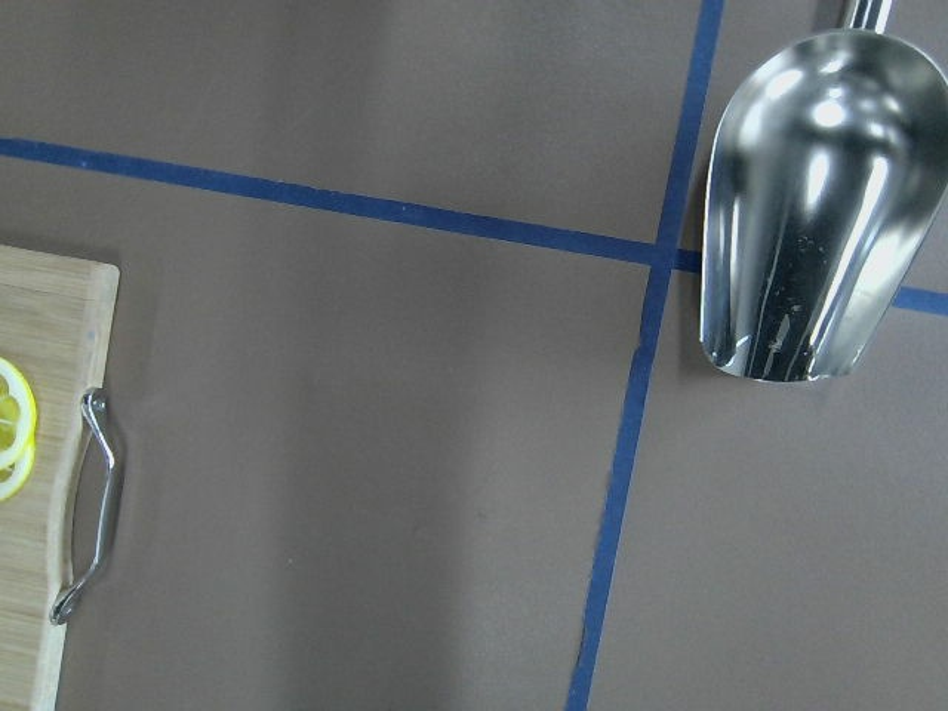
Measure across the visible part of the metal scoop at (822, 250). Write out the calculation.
Real size ≈ 14.4 cm
Edge pixels: (815, 378), (836, 30)
Size in pixels = √((836 - 815)² + (378 - 30)²) = 349 px
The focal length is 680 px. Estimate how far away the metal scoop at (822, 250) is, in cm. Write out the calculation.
Distance = focal length · real size / size in pixels = 680 · 14.4 / 349 = 28.1 cm
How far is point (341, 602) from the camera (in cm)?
33.9
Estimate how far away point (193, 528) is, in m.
0.34
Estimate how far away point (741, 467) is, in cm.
32.3
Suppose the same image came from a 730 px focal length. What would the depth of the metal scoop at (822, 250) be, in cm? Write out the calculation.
Distance = focal length · real size / size in pixels = 730 · 14.4 / 349 = 30.1 cm
